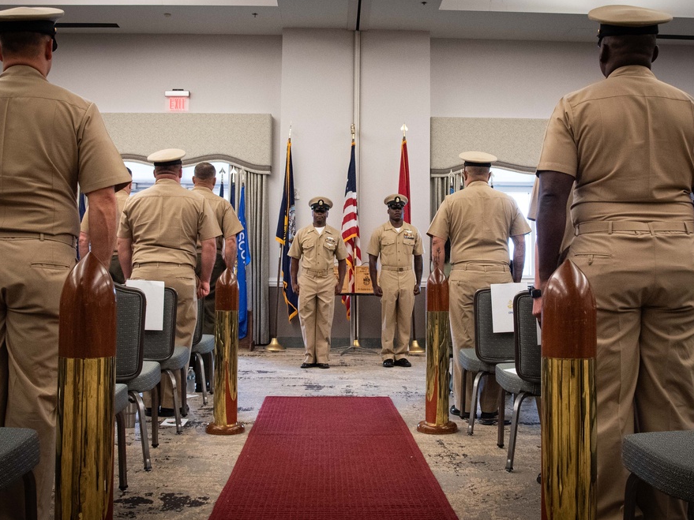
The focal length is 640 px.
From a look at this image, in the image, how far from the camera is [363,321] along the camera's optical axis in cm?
756

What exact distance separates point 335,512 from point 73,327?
158 cm

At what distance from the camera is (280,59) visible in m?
7.89

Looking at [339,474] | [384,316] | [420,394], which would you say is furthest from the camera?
[384,316]

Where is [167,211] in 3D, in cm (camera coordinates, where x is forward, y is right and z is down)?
(379, -106, -28)

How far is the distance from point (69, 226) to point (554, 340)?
5.21 ft

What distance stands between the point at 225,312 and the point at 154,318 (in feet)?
1.27

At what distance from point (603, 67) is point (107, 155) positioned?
62.8 inches

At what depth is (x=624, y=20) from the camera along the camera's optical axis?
1.92 metres

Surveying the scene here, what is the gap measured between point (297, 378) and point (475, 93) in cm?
452

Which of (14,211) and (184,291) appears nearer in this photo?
(14,211)

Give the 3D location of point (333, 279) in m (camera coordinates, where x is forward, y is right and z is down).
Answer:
(6.28, -0.13, 0.19)

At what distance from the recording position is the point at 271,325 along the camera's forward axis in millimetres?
7621

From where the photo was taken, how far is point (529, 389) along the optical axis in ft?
8.65

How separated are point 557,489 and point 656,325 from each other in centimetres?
119

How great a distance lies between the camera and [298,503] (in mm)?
2276

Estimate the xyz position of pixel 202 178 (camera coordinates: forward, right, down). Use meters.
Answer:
(4.84, -1.09, -0.61)

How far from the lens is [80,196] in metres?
7.47

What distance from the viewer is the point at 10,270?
181 centimetres

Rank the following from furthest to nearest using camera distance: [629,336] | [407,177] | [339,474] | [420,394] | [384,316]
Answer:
[407,177]
[384,316]
[420,394]
[339,474]
[629,336]

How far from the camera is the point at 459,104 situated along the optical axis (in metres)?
7.96

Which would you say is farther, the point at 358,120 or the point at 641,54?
the point at 358,120

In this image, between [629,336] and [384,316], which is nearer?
[629,336]
